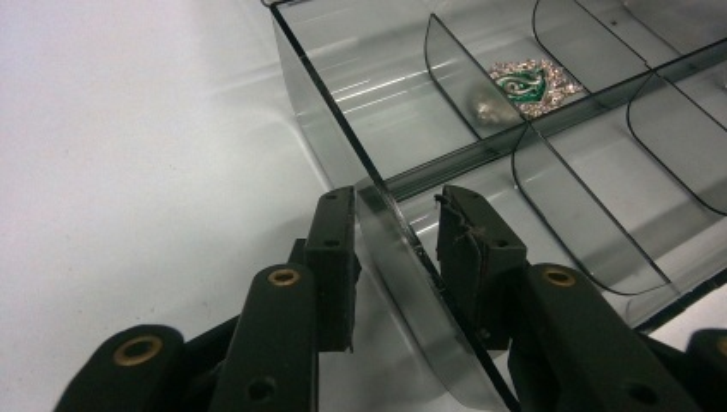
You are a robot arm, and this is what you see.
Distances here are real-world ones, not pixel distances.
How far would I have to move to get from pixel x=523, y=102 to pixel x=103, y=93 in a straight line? Somewhere around 16.7 centimetres.
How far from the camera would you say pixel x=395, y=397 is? 10.3 centimetres or so.
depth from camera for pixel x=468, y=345 The depth is 6.7 centimetres.
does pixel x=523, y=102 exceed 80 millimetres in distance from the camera yep
